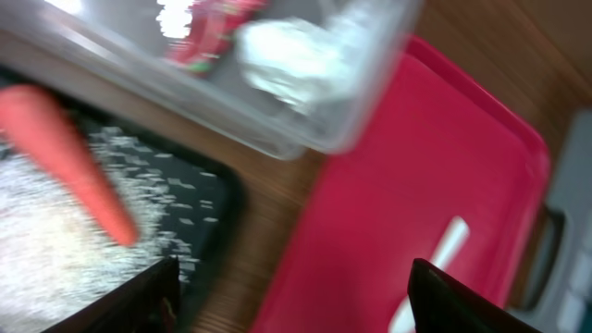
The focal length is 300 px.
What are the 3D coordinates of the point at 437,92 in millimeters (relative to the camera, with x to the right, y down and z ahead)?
(163, -87, 347)

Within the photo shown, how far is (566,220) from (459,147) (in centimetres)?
18.8

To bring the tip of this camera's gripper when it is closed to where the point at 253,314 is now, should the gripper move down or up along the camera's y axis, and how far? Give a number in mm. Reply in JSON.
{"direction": "down", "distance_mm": 105}

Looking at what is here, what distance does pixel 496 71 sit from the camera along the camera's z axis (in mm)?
382

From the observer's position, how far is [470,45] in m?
0.366

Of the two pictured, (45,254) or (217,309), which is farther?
(217,309)

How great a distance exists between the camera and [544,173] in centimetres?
39.4

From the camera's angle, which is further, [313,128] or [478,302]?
[313,128]

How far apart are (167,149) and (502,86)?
0.410 metres

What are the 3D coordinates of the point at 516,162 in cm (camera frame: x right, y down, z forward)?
(29.2, -0.7, 39.4)

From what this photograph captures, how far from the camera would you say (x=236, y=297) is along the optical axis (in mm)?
275

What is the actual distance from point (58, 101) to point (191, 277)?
17.3 centimetres

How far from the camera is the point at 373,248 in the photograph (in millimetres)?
321

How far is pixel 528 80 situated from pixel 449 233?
243 mm

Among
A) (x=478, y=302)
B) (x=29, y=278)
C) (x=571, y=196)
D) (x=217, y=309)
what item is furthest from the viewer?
(x=571, y=196)

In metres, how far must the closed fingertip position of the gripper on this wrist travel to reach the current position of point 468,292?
0.049

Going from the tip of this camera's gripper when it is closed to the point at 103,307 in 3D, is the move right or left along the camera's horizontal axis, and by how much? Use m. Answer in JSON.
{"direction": "left", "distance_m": 0.040}

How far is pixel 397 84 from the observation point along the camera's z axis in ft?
1.072

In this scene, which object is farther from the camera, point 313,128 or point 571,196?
point 571,196

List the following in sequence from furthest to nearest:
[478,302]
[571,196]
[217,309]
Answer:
1. [571,196]
2. [217,309]
3. [478,302]

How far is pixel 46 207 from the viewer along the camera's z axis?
222mm

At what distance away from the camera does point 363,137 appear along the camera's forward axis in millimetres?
314

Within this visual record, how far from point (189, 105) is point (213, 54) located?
1.87 inches

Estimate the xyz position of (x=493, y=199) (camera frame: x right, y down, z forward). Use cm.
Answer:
(25.2, 4.0, 38.1)

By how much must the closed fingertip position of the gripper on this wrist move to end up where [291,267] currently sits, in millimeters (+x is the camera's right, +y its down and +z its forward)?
(-3, 63, 195)

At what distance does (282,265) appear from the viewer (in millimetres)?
288

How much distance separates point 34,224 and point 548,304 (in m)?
0.548
